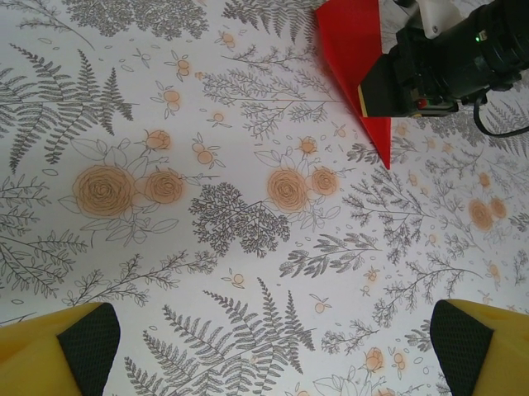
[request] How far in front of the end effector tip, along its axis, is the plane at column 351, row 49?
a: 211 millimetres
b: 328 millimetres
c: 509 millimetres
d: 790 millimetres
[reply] b
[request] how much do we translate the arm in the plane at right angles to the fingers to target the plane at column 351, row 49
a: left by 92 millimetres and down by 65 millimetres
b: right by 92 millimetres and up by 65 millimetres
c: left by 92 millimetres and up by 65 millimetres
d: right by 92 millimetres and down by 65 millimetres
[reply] b
